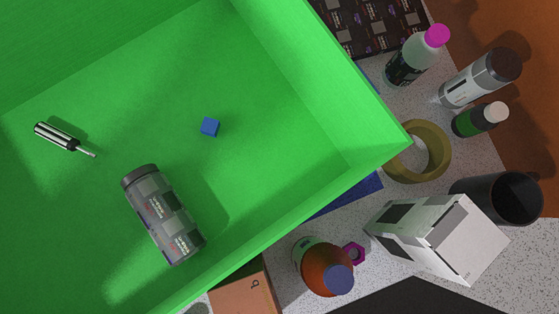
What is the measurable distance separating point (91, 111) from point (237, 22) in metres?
0.288

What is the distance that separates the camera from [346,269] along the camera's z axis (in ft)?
1.149

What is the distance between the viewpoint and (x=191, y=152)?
0.553m

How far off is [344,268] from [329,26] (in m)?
0.413

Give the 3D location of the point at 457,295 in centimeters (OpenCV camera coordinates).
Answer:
(48.3, 37.5, 92.5)

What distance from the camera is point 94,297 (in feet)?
1.670

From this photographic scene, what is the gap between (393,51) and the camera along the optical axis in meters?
0.611

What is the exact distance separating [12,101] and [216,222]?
37.4cm

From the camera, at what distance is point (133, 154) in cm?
54.7

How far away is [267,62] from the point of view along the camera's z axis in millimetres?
587

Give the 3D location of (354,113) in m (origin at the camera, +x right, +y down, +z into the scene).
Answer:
(0.094, -0.054, 0.429)

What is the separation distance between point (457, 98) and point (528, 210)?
7.70 inches

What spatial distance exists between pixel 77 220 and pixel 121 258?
0.302 ft

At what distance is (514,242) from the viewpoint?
1.464 m

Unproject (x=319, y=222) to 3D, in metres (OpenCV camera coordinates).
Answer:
(0.065, 0.107, 0.553)

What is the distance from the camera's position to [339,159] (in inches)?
22.34

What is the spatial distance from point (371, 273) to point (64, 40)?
1.913ft

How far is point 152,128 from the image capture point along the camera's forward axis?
21.88 inches
